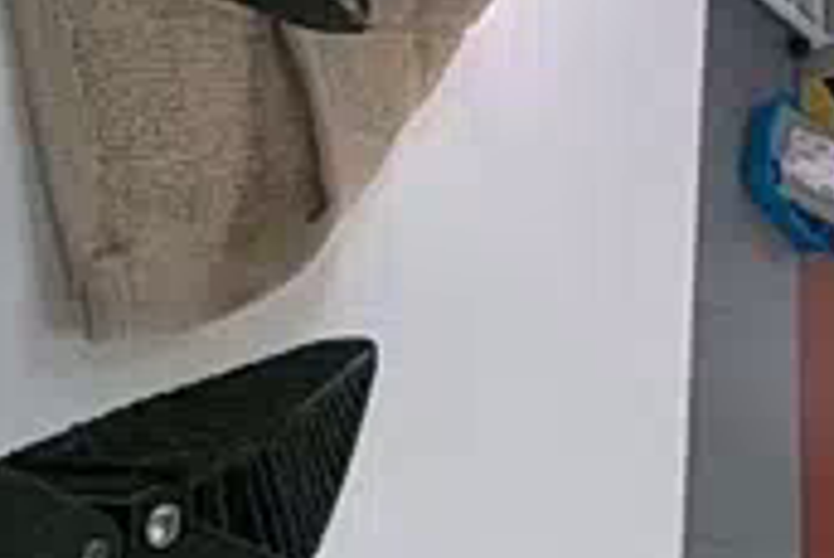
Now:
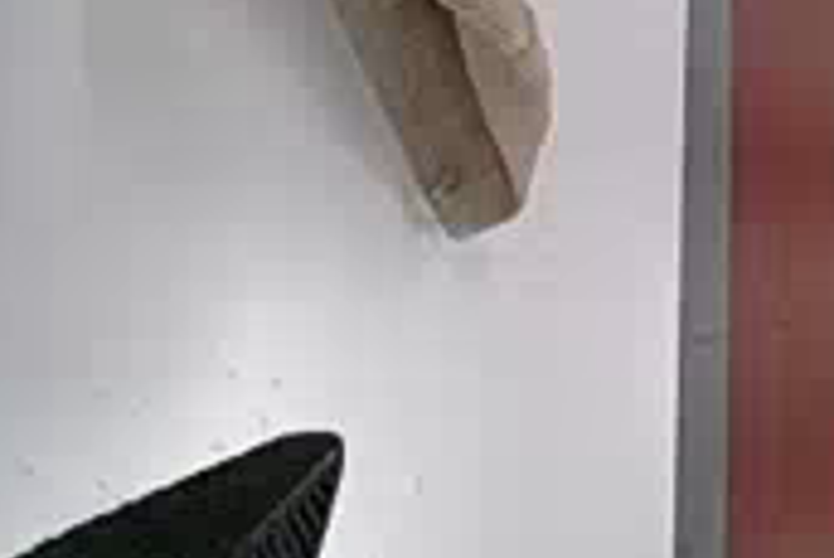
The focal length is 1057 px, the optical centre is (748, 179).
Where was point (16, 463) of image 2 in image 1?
out of view
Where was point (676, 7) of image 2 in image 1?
out of view
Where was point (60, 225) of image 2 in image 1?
out of view
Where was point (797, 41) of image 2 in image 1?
out of view
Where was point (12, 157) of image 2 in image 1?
out of view
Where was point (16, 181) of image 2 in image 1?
out of view
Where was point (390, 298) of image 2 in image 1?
out of view
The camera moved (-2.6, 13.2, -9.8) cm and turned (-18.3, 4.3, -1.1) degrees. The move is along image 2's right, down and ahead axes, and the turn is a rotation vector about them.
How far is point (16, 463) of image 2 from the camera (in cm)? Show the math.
In image 1: out of view, so can't triangulate
Estimated depth: about 23.5 cm
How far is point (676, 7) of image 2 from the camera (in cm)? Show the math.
In image 1: out of view, so can't triangulate
Estimated depth: about 48.2 cm
